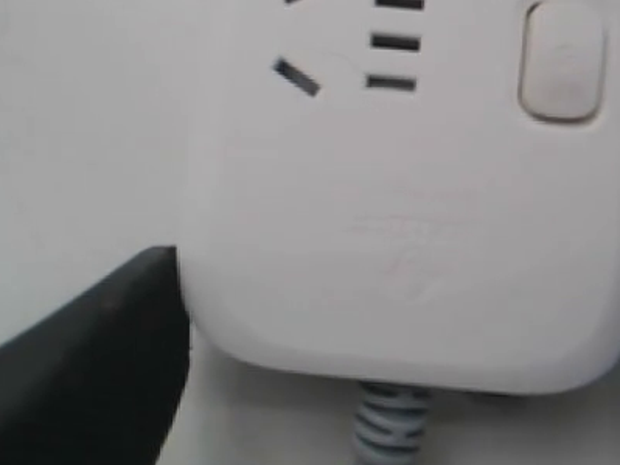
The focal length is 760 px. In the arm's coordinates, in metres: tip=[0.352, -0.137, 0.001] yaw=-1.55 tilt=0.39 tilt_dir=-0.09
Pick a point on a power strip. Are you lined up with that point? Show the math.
Power strip: pixel (426, 178)
Spot straight below the gripper: (416, 331)
Error right in the image ≈ 0.001 m
Error up in the image ≈ 0.024 m
Image right, in the arm's axes = (cos(yaw), sin(yaw)) = (cos(-1.55), sin(-1.55)) = (0.021, -1.000)
Image up, in the arm's axes = (-sin(yaw), cos(yaw)) = (1.000, 0.021)
Move = error right · image right + error up · image up = 0.001 · (0.021, -1.000) + 0.024 · (1.000, 0.021) = (0.024, 0.000) m
Target = tip + move = (0.352, -0.137) + (0.024, 0.000) = (0.376, -0.137) m
Distance to move = √(0.024² + 0.000²) = 0.024 m
Lined up (within 0.02 m)? 0.024 ≥ 0.02, so no
